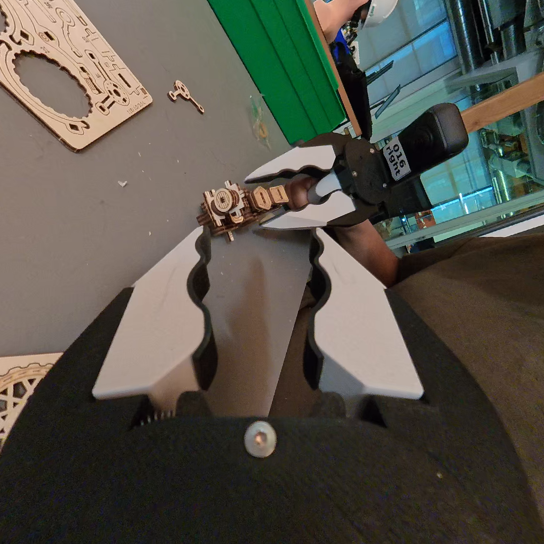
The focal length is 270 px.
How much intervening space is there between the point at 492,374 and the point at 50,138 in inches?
11.88

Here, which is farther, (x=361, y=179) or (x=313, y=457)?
(x=361, y=179)

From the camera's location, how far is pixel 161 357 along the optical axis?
0.229ft

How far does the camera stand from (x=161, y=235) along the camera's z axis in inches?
6.42

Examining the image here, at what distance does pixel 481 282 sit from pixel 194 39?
39.6 cm

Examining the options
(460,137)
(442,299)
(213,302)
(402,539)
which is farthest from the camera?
(442,299)

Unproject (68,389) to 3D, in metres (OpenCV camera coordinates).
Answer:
(-0.047, 0.027, 0.062)

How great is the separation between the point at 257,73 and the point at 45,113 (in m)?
0.367

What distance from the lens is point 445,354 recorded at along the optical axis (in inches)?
2.90

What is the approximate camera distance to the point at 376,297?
3.55 inches

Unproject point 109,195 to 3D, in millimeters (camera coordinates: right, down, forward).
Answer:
(-88, -42, 140)

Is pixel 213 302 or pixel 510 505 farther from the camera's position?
pixel 213 302

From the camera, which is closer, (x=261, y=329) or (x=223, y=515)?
(x=223, y=515)

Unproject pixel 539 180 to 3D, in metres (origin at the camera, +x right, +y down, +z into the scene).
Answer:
(3.293, -1.156, 3.367)

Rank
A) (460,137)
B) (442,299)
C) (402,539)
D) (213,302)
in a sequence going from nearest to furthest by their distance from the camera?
(402,539)
(213,302)
(460,137)
(442,299)

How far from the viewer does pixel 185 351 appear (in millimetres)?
71

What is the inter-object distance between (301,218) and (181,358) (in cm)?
19.4

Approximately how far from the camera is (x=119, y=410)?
59 millimetres

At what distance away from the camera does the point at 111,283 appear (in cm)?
12.8

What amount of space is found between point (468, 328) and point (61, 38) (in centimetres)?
34.4

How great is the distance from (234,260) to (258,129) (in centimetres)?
22.6

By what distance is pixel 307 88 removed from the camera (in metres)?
0.395

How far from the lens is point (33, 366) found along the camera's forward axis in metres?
0.094
